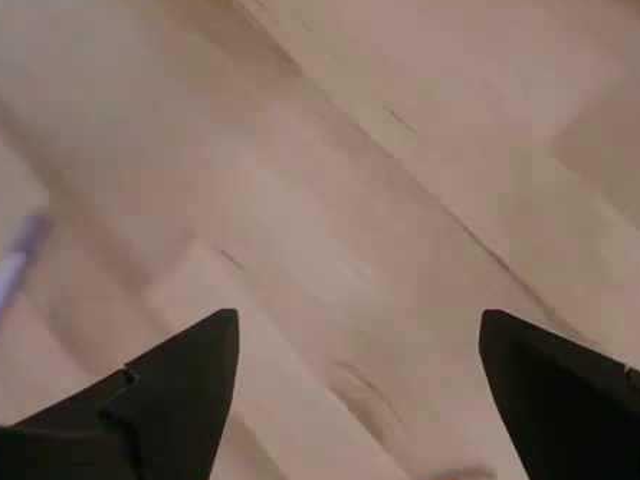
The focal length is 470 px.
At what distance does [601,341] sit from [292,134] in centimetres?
15.6

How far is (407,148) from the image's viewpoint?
0.206 metres

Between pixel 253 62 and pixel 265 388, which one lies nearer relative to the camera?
pixel 265 388

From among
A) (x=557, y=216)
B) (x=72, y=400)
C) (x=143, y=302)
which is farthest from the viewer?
(x=143, y=302)

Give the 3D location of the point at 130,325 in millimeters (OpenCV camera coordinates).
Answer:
(-91, 41, 222)

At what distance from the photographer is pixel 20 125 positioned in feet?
0.818

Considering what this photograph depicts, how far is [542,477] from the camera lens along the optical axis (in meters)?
0.083

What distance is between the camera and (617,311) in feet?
0.594

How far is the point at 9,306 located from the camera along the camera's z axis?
23.7 centimetres

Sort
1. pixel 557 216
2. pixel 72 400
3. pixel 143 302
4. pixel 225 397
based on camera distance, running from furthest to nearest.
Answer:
pixel 143 302 > pixel 557 216 > pixel 225 397 > pixel 72 400

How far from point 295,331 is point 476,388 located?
0.079 m

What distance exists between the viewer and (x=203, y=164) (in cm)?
22.5

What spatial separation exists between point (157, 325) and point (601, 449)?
0.192 metres

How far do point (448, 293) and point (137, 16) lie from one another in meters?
0.209

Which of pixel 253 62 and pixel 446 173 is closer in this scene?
pixel 446 173

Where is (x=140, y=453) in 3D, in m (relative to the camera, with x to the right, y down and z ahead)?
(-0.023, 0.028, 0.060)

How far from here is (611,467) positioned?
66 mm

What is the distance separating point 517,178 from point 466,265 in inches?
1.64

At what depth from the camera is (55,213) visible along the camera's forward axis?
0.781ft

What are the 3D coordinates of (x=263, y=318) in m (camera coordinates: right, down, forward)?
(-0.025, 0.035, 0.209)

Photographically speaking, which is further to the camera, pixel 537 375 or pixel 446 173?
pixel 446 173

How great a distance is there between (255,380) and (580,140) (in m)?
0.171

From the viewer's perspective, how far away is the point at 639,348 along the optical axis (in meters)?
0.178
